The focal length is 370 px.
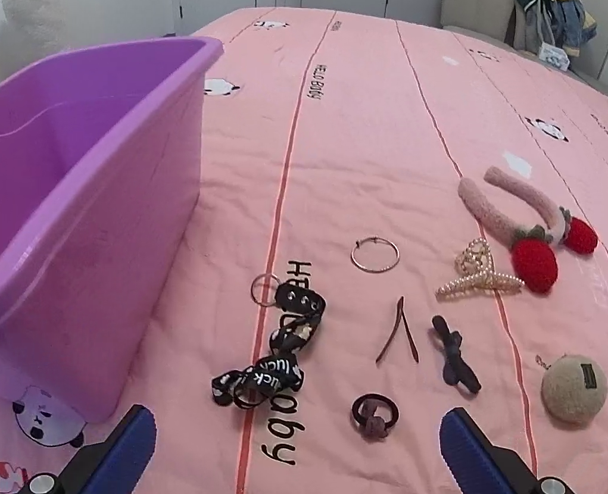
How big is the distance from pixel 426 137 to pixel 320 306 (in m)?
0.40

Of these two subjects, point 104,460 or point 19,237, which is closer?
point 104,460

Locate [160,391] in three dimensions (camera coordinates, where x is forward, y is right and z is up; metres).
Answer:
(0.254, -0.113, -0.110)

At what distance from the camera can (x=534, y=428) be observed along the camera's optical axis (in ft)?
0.81

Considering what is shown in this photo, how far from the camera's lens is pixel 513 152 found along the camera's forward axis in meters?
0.59

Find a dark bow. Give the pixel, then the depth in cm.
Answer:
(455, 355), 28.9 cm

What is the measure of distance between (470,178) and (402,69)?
496 millimetres

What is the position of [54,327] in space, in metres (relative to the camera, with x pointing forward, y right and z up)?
(0.145, -0.122, -0.034)

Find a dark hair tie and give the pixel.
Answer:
(374, 414)

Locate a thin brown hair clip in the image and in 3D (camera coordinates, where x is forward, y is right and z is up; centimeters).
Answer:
(399,309), at (32.7, 8.9, -5.7)

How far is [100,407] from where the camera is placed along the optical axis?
21.3 centimetres

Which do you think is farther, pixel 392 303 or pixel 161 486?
pixel 392 303

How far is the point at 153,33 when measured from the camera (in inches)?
97.01

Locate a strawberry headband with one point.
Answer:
[528, 219]

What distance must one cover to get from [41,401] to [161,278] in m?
0.16

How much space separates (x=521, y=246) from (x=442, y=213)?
0.11 metres

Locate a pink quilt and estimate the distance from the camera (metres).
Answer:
(418, 160), 0.516 metres

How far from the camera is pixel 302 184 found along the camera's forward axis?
44.7cm

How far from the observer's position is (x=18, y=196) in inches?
12.86

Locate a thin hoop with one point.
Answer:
(374, 253)

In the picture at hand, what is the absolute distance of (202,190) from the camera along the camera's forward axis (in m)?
0.43

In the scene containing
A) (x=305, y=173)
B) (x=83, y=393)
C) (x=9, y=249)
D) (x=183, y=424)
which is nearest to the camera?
(x=9, y=249)

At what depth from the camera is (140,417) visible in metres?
0.09
